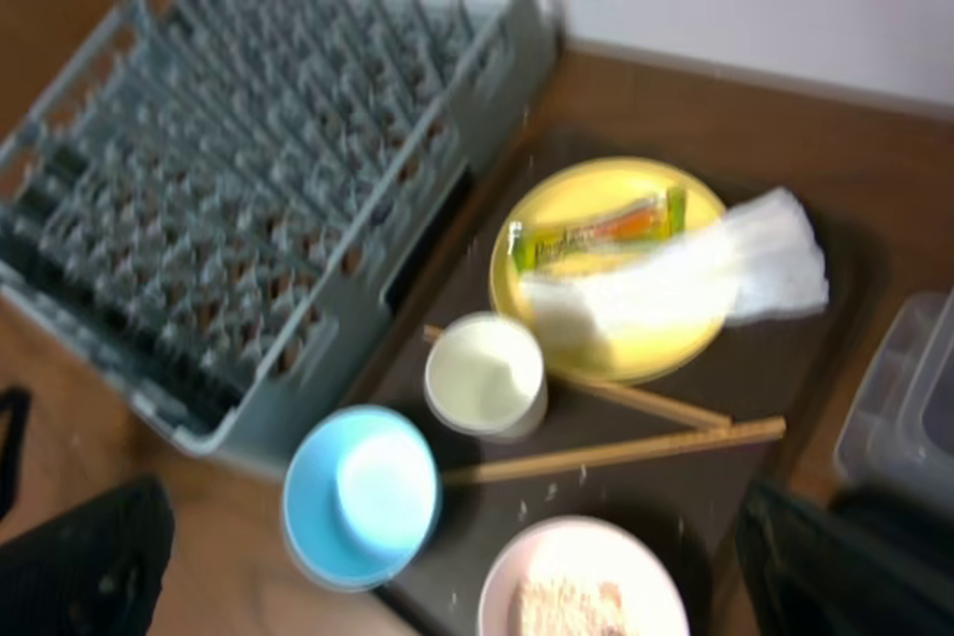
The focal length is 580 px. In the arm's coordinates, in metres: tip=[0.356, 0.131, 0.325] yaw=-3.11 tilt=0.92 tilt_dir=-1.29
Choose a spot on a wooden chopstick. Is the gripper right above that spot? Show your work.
Wooden chopstick: pixel (686, 414)
Where the gripper would land: (602, 576)
Gap right in the picture ≈ 0.067 m
Gap up in the picture ≈ 0.104 m
Picture right, in the arm's axes = (cos(yaw), sin(yaw)) = (cos(-3.11), sin(-3.11)) = (-1.000, -0.032)
Picture up, in the arm's axes = (-sin(yaw), cos(yaw)) = (0.032, -1.000)
Move = gap right × picture right + gap up × picture up = 0.067 × (-1.000, -0.032) + 0.104 × (0.032, -1.000) = (-0.064, -0.106) m
Goal = tip + move = (0.356, 0.131) + (-0.064, -0.106) = (0.292, 0.025) m
Length of the move = √((-0.064)² + (-0.106)²) = 0.124 m
Lined up (within 0.02 m)? 0.124 ≥ 0.02, so no
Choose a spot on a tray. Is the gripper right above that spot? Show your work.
Tray: pixel (760, 377)
Where the gripper would land: (602, 576)
Gap right in the picture ≈ 0.118 m
Gap up in the picture ≈ 0.125 m
Picture right, in the arm's axes = (cos(yaw), sin(yaw)) = (cos(-3.11), sin(-3.11)) = (-1.000, -0.032)
Picture up, in the arm's axes = (-sin(yaw), cos(yaw)) = (0.032, -1.000)
Move = gap right × picture right + gap up × picture up = 0.118 × (-1.000, -0.032) + 0.125 × (0.032, -1.000) = (-0.114, -0.129) m
Goal = tip + move = (0.356, 0.131) + (-0.114, -0.129) = (0.242, 0.002) m
Length of the move = √((-0.114)² + (-0.129)²) = 0.172 m
Lined up (within 0.02 m)? 0.172 ≥ 0.02, so no
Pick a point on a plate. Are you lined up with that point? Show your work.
Plate: pixel (603, 184)
Where the gripper would land: (602, 576)
Gap right in the picture ≈ 0.033 m
Gap up in the picture ≈ 0.291 m
Picture right, in the arm's axes = (cos(yaw), sin(yaw)) = (cos(-3.11), sin(-3.11)) = (-1.000, -0.032)
Picture up, in the arm's axes = (-sin(yaw), cos(yaw)) = (0.032, -1.000)
Move = gap right × picture right + gap up × picture up = 0.033 × (-1.000, -0.032) + 0.291 × (0.032, -1.000) = (-0.024, -0.292) m
Goal = tip + move = (0.356, 0.131) + (-0.024, -0.292) = (0.332, -0.161) m
Length of the move = √((-0.024)² + (-0.292)²) = 0.293 m
Lined up (within 0.02 m)? 0.293 ≥ 0.02, so no
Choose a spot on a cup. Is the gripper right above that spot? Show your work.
Cup: pixel (484, 368)
Where the gripper would land: (602, 576)
Gap right in the picture ≈ -0.063 m
Gap up in the picture ≈ 0.133 m
Picture right, in the arm's axes = (cos(yaw), sin(yaw)) = (cos(-3.11), sin(-3.11)) = (-1.000, -0.032)
Picture up, in the arm's axes = (-sin(yaw), cos(yaw)) = (0.032, -1.000)
Move = gap right × picture right + gap up × picture up = -0.063 × (-1.000, -0.032) + 0.133 × (0.032, -1.000) = (0.067, -0.131) m
Goal = tip + move = (0.356, 0.131) + (0.067, -0.131) = (0.423, 0.000) m
Length of the move = √(0.067² + (-0.131)²) = 0.147 m
Lined up (within 0.02 m)? 0.147 ≥ 0.02, so no
